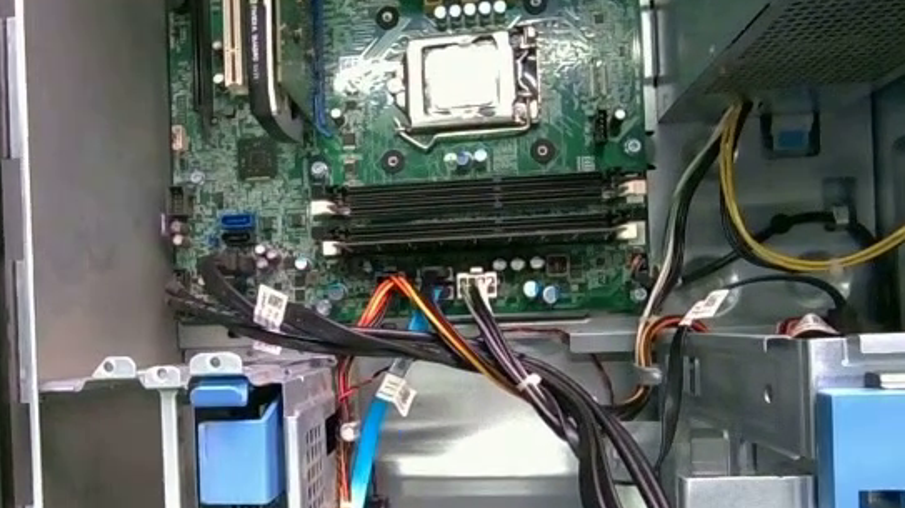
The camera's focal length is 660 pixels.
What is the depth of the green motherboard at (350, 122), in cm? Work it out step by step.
Actual span ≈ 24.3 cm
Opposite edges: (172, 122), (642, 122)
Span in pixels = 642 - 172 = 470 px
Depth = focal length × actual span / span in pixels = 660 × 24.3 / 470 = 34.1 cm
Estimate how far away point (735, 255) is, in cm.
31.9
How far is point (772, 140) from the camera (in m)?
0.322
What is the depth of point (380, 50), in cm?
33.9
